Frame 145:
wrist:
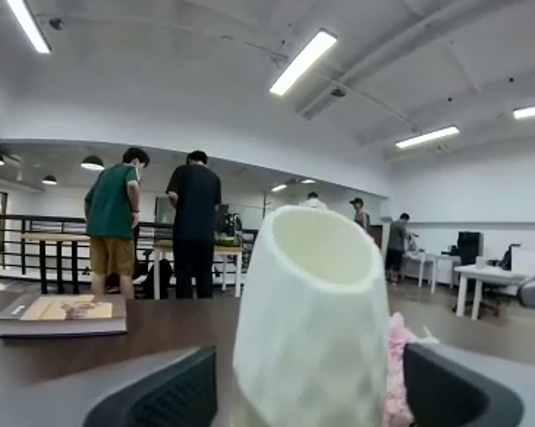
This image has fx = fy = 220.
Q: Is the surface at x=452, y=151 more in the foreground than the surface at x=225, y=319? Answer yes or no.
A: No.
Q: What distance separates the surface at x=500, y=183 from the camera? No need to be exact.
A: Roughly 280 centimetres.
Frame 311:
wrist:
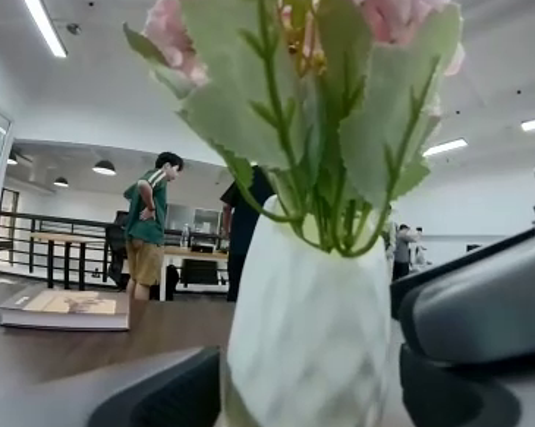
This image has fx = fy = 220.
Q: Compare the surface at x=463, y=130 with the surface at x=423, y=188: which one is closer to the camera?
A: The surface at x=463, y=130.
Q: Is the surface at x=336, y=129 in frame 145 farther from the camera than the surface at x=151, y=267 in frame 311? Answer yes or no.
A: Yes.
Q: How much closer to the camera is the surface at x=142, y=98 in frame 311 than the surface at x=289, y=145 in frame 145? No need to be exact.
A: 79 centimetres.
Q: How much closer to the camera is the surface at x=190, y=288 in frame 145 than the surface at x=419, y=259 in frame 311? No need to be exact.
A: 191 centimetres.
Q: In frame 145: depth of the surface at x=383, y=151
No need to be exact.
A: Roughly 489 centimetres.
